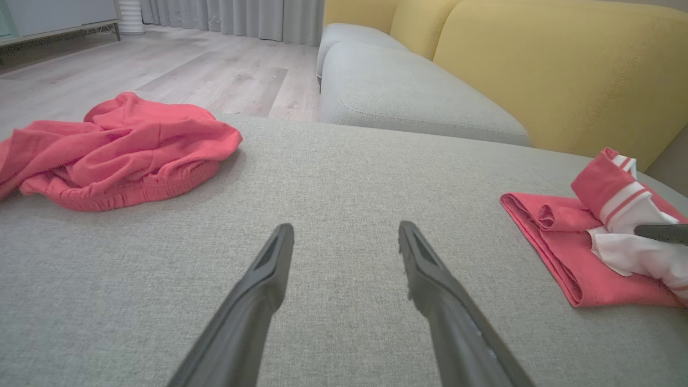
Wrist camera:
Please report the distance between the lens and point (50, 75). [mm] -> 1496 mm.
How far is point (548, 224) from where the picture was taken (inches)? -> 10.1 in.
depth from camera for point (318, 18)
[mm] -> 3348 mm.
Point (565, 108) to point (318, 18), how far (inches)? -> 132.8 in.
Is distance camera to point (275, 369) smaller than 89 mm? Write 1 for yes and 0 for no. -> 0
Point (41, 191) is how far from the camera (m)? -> 0.214 m.
